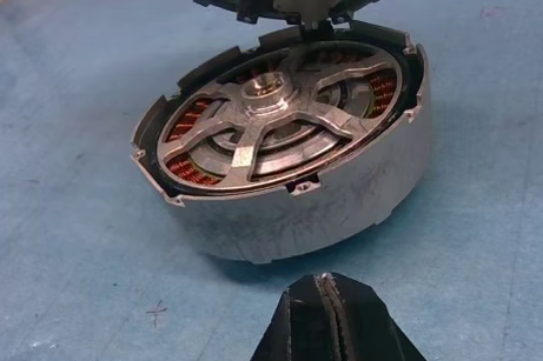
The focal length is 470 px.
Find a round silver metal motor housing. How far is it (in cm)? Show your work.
Position in the image: (287, 146)
Edges: (162, 194), (429, 87)
Span in the image = sqrt((429 - 162)^2 + (194 - 87)^2) = 288 px
Physical span: about 8.0 cm
Depth = focal length * physical span / span in the image = 470 * 8.0 / 288 = 13.1 cm
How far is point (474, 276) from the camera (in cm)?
12.0
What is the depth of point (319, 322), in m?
0.078
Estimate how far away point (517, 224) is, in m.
0.127
